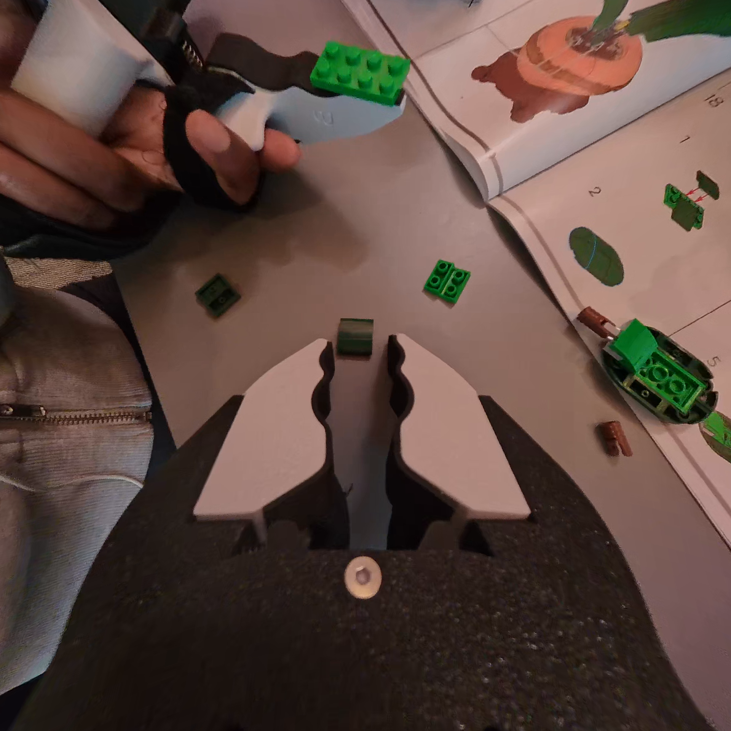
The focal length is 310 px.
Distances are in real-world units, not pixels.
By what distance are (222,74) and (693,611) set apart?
0.28m

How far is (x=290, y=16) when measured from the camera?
17.9 centimetres

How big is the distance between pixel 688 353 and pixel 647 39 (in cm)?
14.9

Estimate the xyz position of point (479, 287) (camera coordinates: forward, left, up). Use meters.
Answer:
(0.148, -0.055, 0.038)

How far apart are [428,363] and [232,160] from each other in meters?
0.11

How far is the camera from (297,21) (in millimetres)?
178

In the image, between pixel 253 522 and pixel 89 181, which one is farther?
pixel 89 181

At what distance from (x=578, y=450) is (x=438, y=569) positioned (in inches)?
4.56

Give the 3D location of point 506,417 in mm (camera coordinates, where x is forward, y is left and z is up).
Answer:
(86, -40, -15)

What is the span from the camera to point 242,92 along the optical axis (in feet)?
0.39

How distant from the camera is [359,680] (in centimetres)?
4.0

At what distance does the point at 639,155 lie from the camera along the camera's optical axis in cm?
15.0

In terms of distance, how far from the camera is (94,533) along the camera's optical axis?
18.2 cm

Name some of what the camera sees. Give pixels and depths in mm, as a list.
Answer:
- open instruction booklet (573,130): 147 mm
- part-built green leaf (658,375): 131 mm
- table (316,221): 158 mm

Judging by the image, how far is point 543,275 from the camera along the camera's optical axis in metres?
0.14

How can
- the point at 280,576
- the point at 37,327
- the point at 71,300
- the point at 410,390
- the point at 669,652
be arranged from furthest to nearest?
1. the point at 71,300
2. the point at 37,327
3. the point at 669,652
4. the point at 410,390
5. the point at 280,576

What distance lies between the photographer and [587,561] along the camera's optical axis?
0.06 meters

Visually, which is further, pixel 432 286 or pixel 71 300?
pixel 71 300
